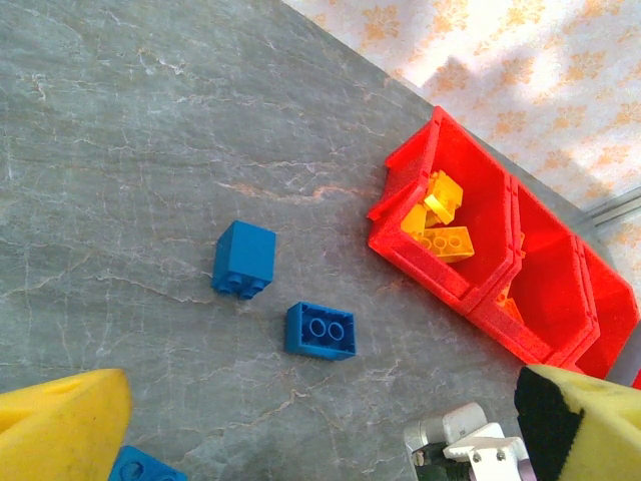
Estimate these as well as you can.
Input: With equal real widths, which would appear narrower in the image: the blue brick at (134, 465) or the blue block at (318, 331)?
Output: The blue block.
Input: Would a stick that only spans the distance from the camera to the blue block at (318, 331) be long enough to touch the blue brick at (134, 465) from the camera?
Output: Yes.
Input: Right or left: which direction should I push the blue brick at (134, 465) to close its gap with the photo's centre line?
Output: Right.
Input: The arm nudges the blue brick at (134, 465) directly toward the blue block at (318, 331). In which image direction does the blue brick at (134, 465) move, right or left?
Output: Right.
